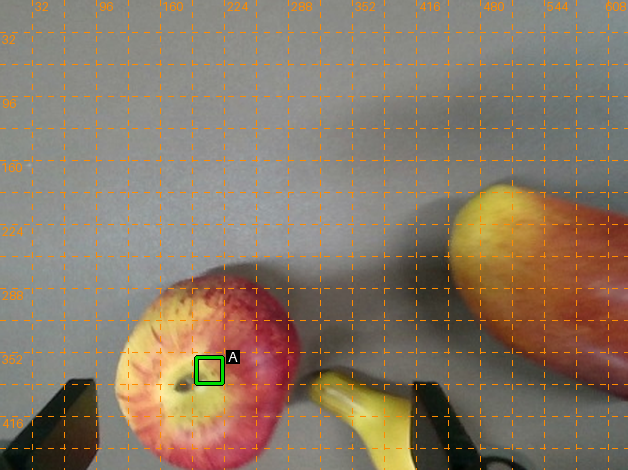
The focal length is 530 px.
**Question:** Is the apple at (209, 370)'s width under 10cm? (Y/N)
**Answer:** Y

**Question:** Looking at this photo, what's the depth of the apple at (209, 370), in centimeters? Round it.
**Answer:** That's 19cm.

